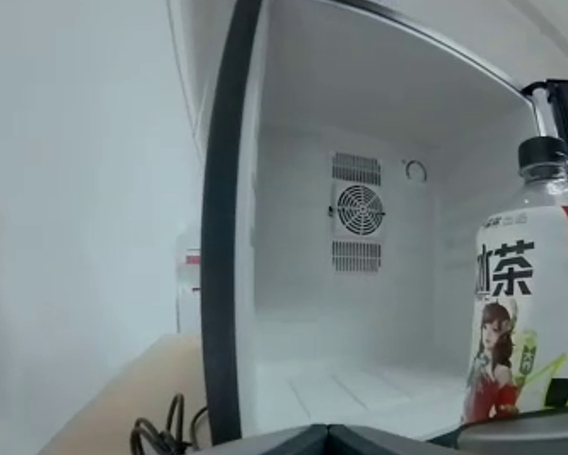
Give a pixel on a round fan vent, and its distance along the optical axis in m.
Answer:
(359, 215), 0.411 m

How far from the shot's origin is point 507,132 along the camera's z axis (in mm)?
295

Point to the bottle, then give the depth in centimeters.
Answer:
[544,317], 7.9 centimeters

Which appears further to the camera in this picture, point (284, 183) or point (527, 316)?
point (284, 183)

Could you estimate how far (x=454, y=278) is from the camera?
361 millimetres

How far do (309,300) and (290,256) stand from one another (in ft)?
0.24

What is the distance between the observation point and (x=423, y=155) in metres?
0.45

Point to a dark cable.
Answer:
(157, 437)

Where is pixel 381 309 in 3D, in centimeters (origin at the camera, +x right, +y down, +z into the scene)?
(15.7, 12.8, 38.0)

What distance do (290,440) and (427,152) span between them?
51.6 cm

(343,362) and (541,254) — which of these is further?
(343,362)

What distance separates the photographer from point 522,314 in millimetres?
89

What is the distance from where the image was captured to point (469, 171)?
1.173ft

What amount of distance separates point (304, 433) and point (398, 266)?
371 mm

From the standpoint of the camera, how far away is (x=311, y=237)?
0.39m

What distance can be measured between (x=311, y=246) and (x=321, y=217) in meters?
0.05

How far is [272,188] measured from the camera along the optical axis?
39.8cm

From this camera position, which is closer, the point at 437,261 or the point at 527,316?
the point at 527,316

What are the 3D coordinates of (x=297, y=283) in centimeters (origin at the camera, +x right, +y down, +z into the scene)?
(1.9, 8.2, 37.4)

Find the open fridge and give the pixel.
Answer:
(341, 293)

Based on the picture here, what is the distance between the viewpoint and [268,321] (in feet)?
1.18
